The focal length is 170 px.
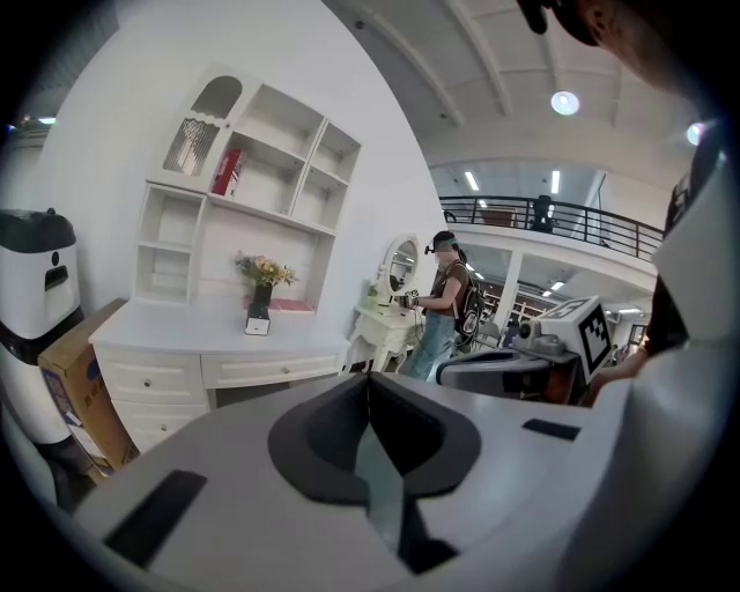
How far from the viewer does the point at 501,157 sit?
301.5 cm

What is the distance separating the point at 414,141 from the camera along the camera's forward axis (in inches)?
61.11

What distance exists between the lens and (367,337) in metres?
1.497

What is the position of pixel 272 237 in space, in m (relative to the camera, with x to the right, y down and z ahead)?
(-0.601, -0.354, 0.997)

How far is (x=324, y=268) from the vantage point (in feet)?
3.513

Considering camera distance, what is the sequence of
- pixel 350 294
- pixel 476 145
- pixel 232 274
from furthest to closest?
pixel 476 145 → pixel 350 294 → pixel 232 274

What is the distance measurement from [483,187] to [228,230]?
18.527ft

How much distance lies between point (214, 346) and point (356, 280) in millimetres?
1198

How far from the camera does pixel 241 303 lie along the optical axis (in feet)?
2.834

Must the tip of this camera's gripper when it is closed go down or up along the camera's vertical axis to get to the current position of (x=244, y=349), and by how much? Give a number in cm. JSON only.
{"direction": "down", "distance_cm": 14.1}

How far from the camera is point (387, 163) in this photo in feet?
4.618

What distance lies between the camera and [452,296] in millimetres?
1273

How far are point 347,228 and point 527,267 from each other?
4593 mm

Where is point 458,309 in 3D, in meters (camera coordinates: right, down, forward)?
(0.743, 0.129, 1.332)

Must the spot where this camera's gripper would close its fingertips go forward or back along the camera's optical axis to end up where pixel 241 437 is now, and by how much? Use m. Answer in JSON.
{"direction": "back", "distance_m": 0.067}

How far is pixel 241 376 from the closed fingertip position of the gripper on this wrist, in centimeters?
66.6

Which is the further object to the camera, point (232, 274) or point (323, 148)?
point (323, 148)

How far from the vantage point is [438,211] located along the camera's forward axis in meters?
2.199

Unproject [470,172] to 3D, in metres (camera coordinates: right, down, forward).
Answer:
(2.861, -3.379, 3.900)

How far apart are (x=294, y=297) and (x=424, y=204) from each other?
182.0 centimetres

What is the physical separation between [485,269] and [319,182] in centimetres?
507.3

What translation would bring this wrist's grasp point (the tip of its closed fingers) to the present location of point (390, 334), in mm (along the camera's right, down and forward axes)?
(169, 271, 1231)

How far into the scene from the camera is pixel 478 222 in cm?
400.6

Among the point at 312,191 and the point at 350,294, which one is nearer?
the point at 312,191

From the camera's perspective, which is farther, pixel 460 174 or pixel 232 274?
pixel 460 174

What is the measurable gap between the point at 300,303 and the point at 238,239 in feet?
1.841

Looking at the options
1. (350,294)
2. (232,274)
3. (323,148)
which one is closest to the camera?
(232,274)
